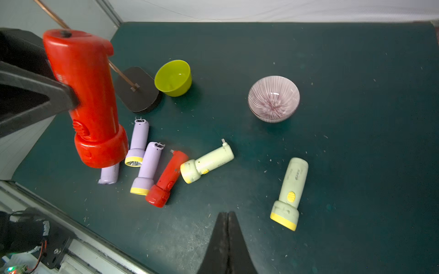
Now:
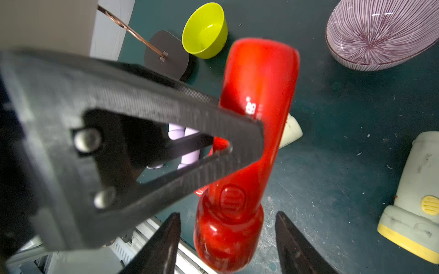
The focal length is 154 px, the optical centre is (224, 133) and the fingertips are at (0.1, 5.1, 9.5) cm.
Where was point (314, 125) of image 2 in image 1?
[242, 152]
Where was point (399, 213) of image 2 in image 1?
[278, 203]
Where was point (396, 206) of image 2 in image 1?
[278, 200]
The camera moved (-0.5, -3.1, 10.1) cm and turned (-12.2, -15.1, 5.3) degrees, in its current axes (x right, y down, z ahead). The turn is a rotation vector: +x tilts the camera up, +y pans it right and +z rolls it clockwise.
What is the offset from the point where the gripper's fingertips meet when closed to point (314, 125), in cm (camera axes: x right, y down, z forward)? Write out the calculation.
In image 1: (242, 152)
Lens distortion: small
With the camera's turn undone = (242, 152) rotated by (12.2, 15.1, -5.3) degrees = (286, 115)
Parallax in x = 286 − 314 = -28 px
Pixels from centre = 286 − 224 = 62 px
Depth = (focal length × move right − pixels from centre × move ahead) ÷ parallax = (154 × (-0.5) − 62 × 10.1) ÷ (-28) = (-77 − 626.2) ÷ (-28) = -703.2 ÷ (-28) = 25.1 cm
Right of the camera = (x − centre x) × depth ÷ focal length = (314 − 224) × 25.1 ÷ 154 = 14.7 cm
Down from the camera = (y − centre y) × depth ÷ focal length = (125 − 133) × 25.1 ÷ 154 = -1.3 cm
From the fingertips = (right, down, depth) − fingertips = (14.7, -1.3, 25.1) − (0.1, 5.1, 9.5) = (14.6, -6.4, 15.6) cm
Between the fingers? no
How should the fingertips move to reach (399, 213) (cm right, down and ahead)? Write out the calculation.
In image 1: (278, 203)
Lens distortion: small
With the camera's turn undone = (278, 203) rotated by (12.2, 15.1, -5.3) degrees = (329, 166)
Parallax in x = 329 − 399 = -70 px
Pixels from centre = 329 − 224 = 105 px
Depth = (focal length × move right − pixels from centre × move ahead) ÷ parallax = (154 × (-0.5) − 105 × 10.1) ÷ (-70) = (-77 − 1060.5) ÷ (-70) = -1137.5 ÷ (-70) = 16.2 cm
Right of the camera ≈ 18.4 cm
Down from the camera ≈ 8.0 cm
From the fingertips = (right, down, depth) − fingertips = (18.4, 8.0, 16.2) − (0.1, 5.1, 9.5) = (18.3, 2.9, 6.7) cm
Between the fingers? no
